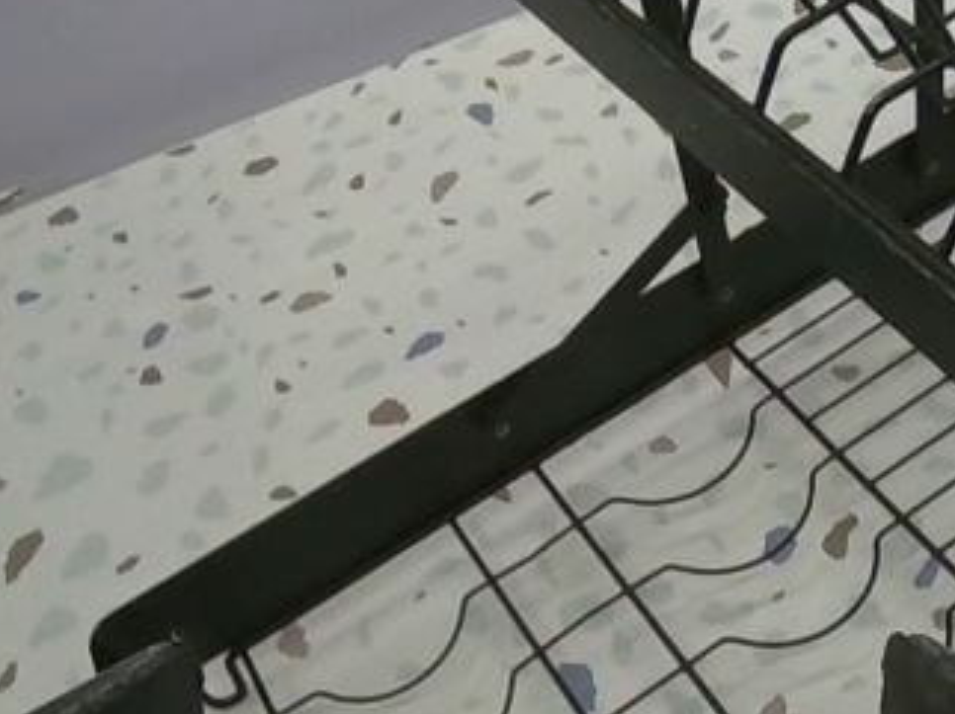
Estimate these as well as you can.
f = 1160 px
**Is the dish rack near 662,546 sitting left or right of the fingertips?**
right

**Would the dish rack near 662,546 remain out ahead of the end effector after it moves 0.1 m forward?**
yep

